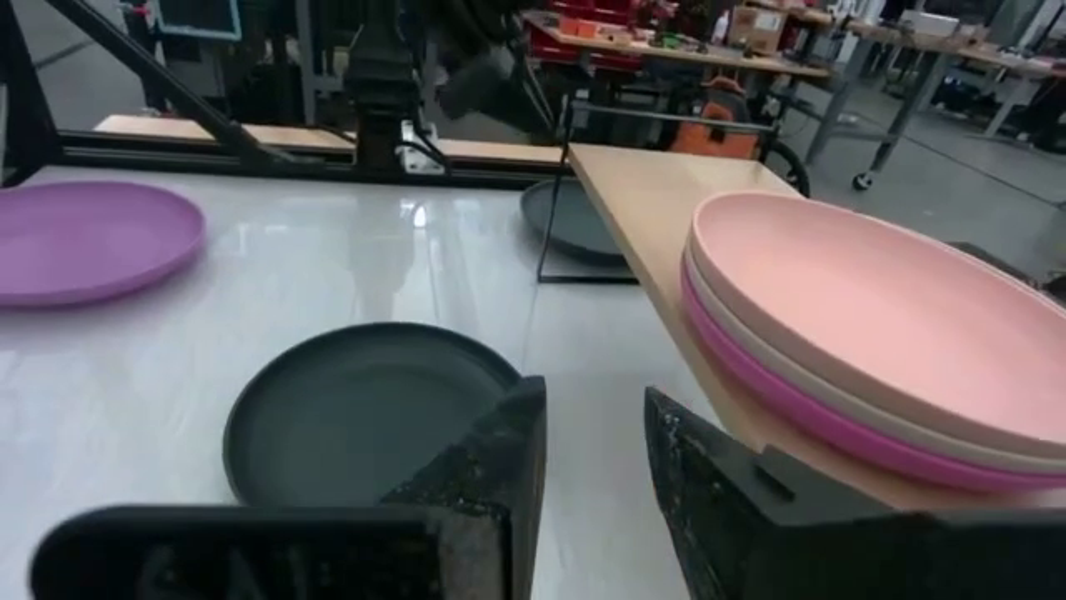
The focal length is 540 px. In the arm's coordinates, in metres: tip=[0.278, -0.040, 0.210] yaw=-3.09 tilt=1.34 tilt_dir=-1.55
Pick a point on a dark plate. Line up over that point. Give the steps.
Dark plate: at (360, 402)
Where the gripper would land: below the image
Error right in the image ≈ -0.105 m
Error up in the image ≈ 0.192 m
Image right, in the arm's axes = (cos(yaw), sin(yaw)) = (cos(-3.09), sin(-3.09)) = (-0.999, -0.052)
Image up, in the arm's axes = (-sin(yaw), cos(yaw)) = (0.052, -0.999)
Move = error right × image right + error up × image up = -0.105 × (-0.999, -0.052) + 0.192 × (0.052, -0.999) = (0.115, -0.186) m
Target = tip + move = (0.278, -0.040) + (0.115, -0.186) = (0.393, -0.226) m
Length of the move = √(0.115² + (-0.186)²) = 0.219 m
Lined up before the move (within 0.02 m)? 0.219 ≥ 0.02, so no
